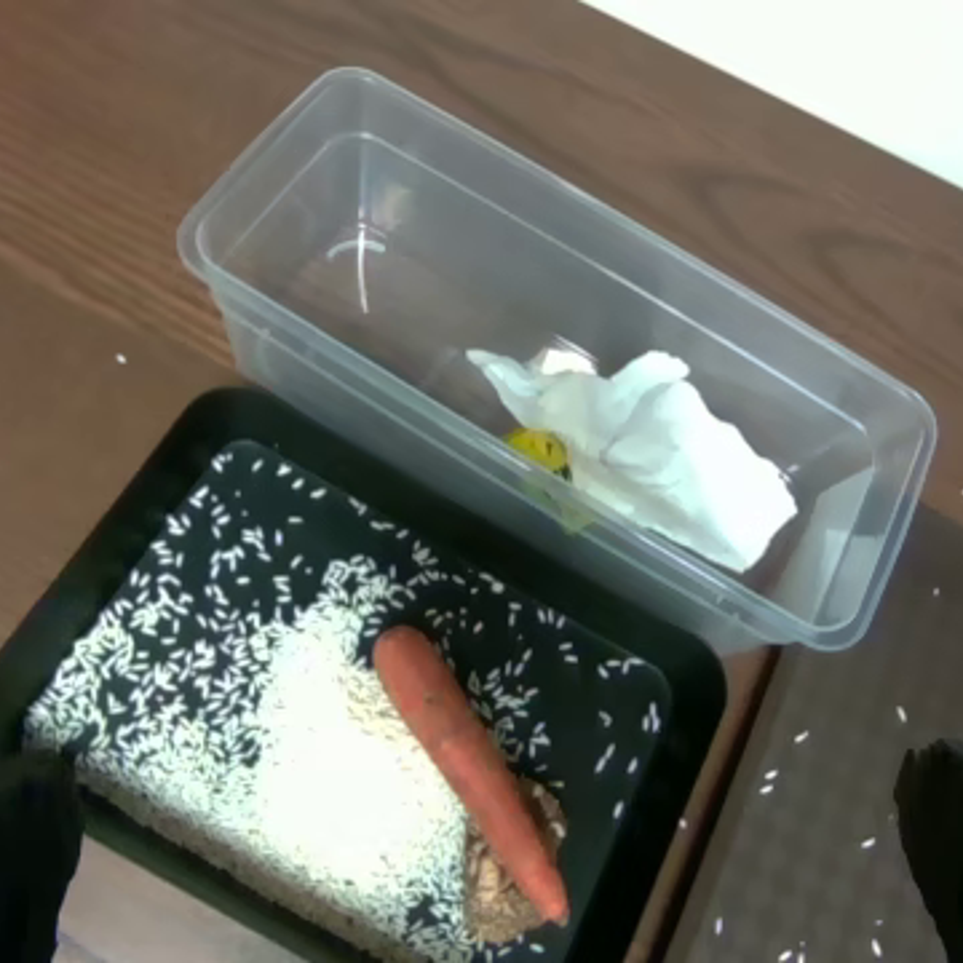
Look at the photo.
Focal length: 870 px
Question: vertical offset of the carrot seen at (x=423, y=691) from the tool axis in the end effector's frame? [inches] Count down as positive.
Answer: 6.5

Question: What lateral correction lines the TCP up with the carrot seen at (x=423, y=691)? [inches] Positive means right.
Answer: -1.1

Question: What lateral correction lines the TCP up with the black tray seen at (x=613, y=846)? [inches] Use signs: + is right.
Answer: 2.1

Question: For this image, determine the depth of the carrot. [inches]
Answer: 14.2

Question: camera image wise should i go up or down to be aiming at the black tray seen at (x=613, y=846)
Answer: down

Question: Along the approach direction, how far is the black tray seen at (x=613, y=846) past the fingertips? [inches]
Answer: 8.0

